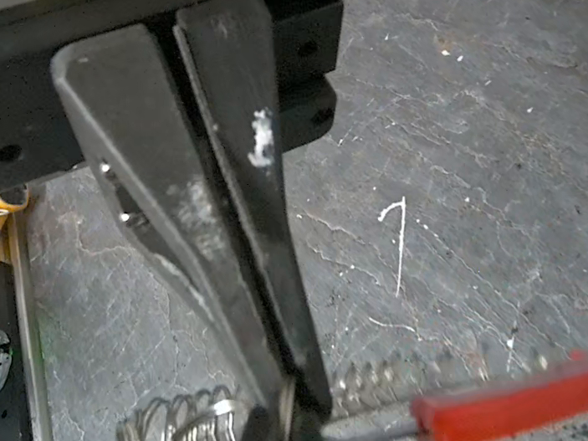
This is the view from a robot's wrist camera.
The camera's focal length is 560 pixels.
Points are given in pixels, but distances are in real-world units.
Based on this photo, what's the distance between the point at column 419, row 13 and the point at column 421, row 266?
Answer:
approximately 22.2 centimeters
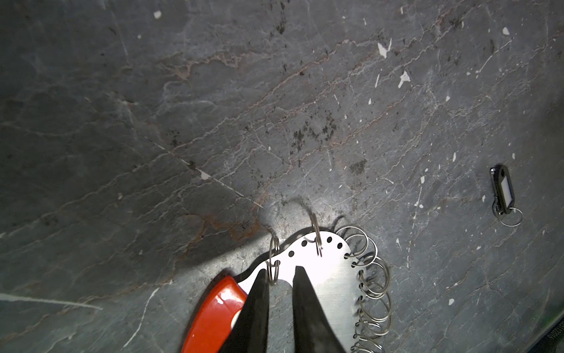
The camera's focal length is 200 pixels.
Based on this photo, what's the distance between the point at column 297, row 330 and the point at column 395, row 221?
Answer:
approximately 11.2 centimeters
